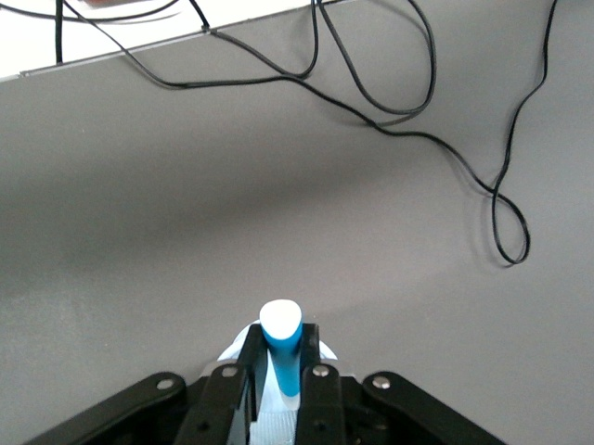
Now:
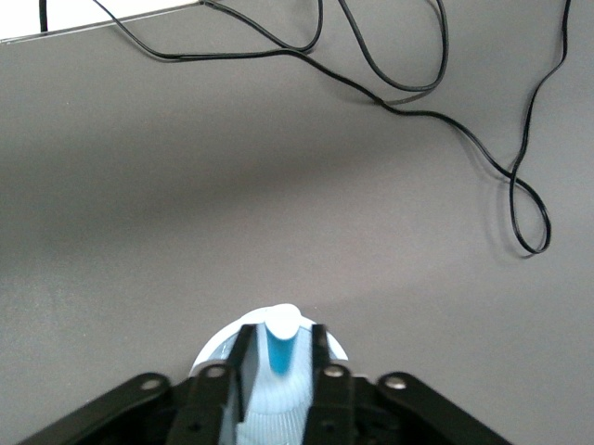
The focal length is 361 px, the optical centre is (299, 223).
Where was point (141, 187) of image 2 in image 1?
[153, 208]
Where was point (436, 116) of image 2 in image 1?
[425, 136]
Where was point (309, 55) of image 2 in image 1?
[306, 80]
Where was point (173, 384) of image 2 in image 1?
[187, 384]
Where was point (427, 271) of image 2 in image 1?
[416, 281]
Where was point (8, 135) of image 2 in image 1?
[30, 162]
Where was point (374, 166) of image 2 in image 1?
[367, 184]
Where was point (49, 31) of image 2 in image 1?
[64, 62]
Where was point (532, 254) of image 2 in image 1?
[512, 264]
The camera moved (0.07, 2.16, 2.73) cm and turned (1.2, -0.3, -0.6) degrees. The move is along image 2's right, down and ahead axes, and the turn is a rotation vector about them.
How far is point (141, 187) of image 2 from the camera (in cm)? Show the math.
Match in image 1: (153, 208)
Lens distortion: small
With the camera's turn undone = (153, 208) rotated by (-1.2, 0.3, 0.6) degrees = (155, 214)
Parallax in y = 214 - 187 = 27 px
Pixels from centre = 214 - 223 = -9 px
Depth = (focal length × move down - pixels from centre × move ahead) / parallax = (361 × 2.16 - (-9) × 2.73) / 27 = (779.76 - (-24.57)) / 27 = 804.33 / 27 = 29.8 cm
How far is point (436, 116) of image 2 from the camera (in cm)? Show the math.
Match in image 1: (425, 136)
Lens distortion: small
With the camera's turn undone = (425, 136) rotated by (-1.2, 0.3, 0.6) degrees = (427, 145)
Parallax in y = 145 - 116 = 29 px
Pixels from centre = 145 - 223 = -78 px
Depth = (focal length × move down - pixels from centre × move ahead) / parallax = (361 × 2.16 - (-78) × 2.73) / 29 = (779.76 - (-212.94)) / 29 = 992.7 / 29 = 34.2 cm
